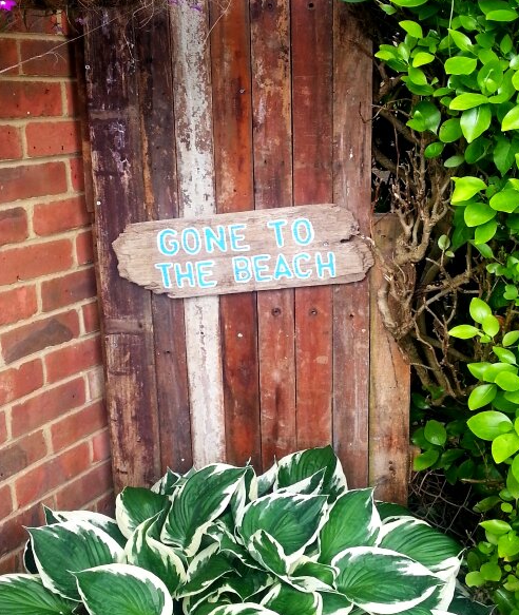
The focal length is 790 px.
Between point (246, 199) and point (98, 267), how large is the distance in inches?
18.1

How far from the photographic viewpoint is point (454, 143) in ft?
6.52

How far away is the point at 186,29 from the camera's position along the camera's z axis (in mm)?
2063

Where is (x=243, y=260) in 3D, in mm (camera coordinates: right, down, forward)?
(-44, -127, 2121)

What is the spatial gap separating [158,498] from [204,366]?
380 mm

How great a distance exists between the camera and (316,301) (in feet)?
7.03

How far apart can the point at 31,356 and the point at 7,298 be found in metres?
0.18

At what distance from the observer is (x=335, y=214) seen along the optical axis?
2.08 meters

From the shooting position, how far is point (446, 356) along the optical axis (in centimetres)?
212

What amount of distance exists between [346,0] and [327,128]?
0.31 meters

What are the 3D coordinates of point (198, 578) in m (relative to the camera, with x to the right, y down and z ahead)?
(-0.14, 0.63, 1.85)

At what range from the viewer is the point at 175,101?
2.09m

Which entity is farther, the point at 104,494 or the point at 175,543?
the point at 104,494

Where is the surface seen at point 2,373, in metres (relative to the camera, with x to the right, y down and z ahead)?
(-0.63, 0.16, 1.95)

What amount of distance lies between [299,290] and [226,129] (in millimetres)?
468

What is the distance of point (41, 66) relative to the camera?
79.8 inches

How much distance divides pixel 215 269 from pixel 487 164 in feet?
2.45

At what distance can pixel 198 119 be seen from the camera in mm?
2090

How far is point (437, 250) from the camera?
214 centimetres
